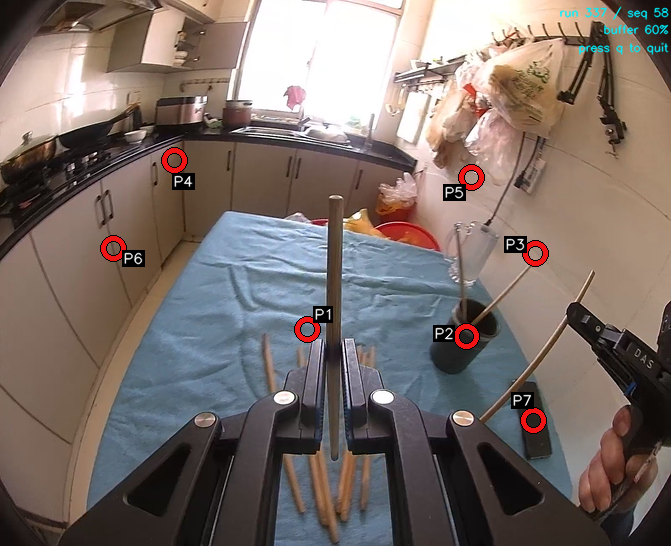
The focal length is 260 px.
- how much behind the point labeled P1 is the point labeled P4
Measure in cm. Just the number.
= 80.0
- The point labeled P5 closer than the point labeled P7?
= nope
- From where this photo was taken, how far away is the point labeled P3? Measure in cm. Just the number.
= 54.9
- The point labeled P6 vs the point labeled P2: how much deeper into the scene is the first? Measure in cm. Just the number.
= 49.1
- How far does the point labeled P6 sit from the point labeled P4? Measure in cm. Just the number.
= 66.5
